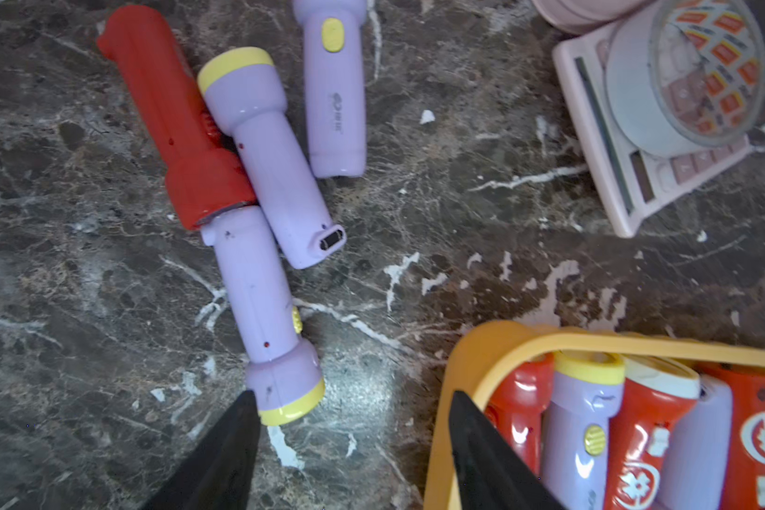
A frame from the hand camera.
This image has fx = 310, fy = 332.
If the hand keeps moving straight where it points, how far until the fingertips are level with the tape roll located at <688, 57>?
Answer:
17.5 cm.
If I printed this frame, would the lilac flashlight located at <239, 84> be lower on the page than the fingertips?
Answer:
No.
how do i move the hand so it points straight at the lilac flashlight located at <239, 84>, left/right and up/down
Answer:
Adjust 6.2 cm to the left and 7.6 cm up.
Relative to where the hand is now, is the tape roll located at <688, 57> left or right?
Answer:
It's right for the tape roll located at <688, 57>.
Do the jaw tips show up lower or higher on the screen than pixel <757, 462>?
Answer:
The jaw tips are higher in the 2D image.
